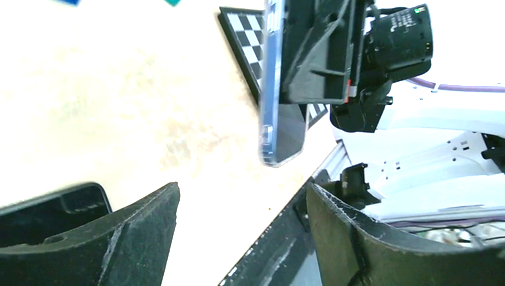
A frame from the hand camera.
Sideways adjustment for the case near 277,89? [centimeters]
Right by 2.0 centimetres
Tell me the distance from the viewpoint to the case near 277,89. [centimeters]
15.0 centimetres
